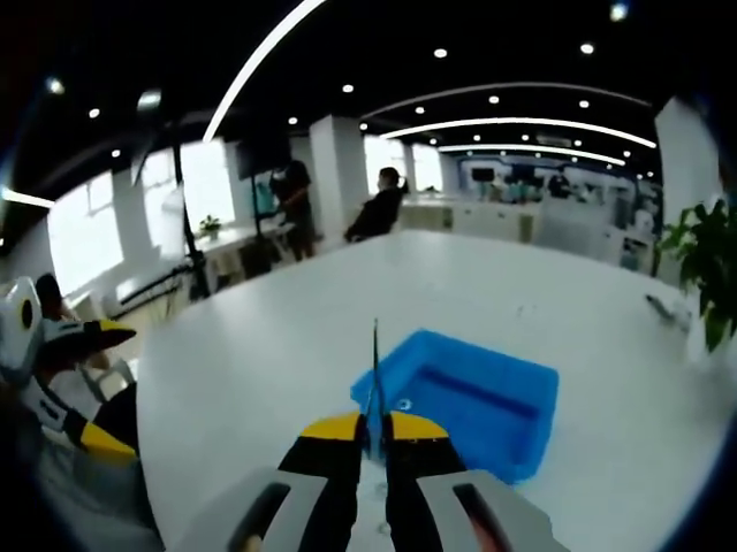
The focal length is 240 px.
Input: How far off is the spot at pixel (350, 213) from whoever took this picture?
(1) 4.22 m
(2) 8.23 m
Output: (1)
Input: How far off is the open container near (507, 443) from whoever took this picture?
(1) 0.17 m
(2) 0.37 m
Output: (1)
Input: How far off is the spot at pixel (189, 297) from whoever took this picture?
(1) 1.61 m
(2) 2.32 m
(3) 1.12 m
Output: (1)
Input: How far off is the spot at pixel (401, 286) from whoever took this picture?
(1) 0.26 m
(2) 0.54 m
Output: (2)
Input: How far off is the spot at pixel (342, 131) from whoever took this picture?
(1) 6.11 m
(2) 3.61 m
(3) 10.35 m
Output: (2)
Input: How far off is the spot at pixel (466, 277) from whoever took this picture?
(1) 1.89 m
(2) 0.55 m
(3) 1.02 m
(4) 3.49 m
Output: (2)
